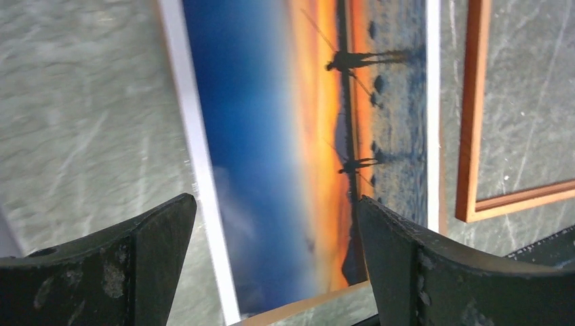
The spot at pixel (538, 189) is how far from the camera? 45.8 centimetres
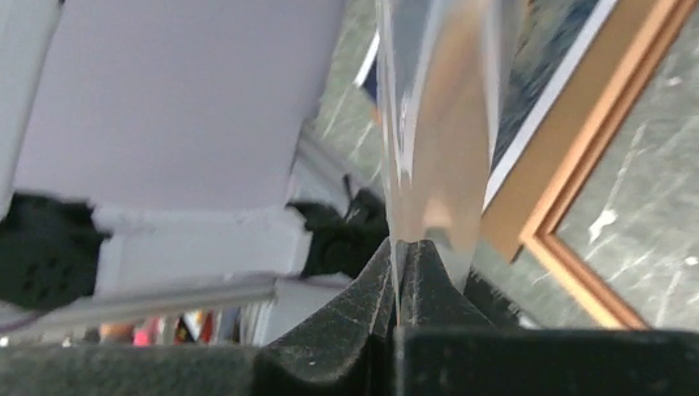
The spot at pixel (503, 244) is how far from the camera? 56.7 centimetres
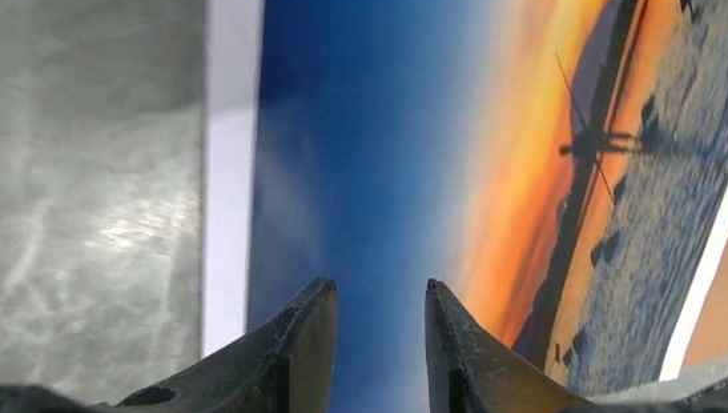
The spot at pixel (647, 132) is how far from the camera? 27.9 centimetres
